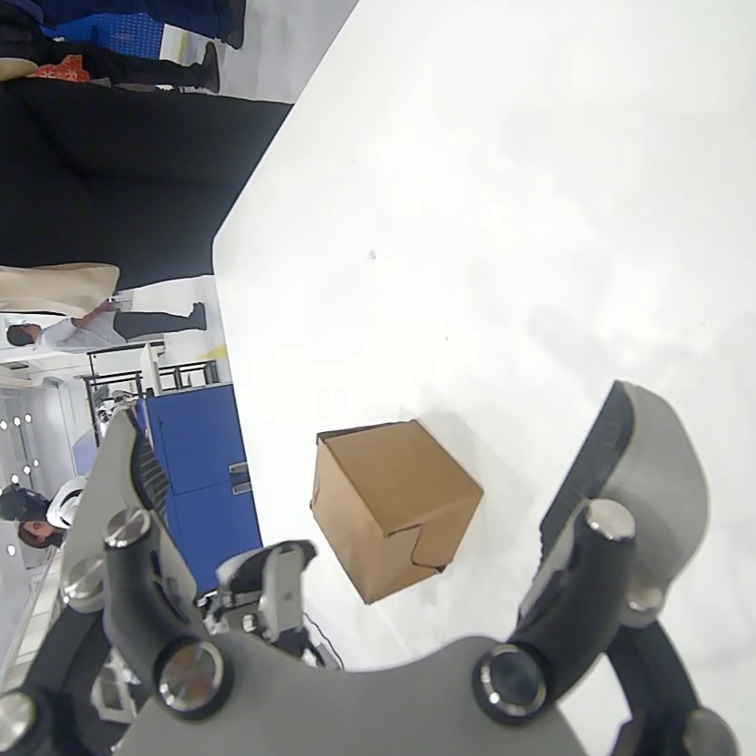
Operator: Confirm or deny: the small brown carton at [395, 506] is wider than 0.08 m.
Robot: Yes
Operator: please estimate depth for the small brown carton at [395, 506]
Robot: About 0.262 m
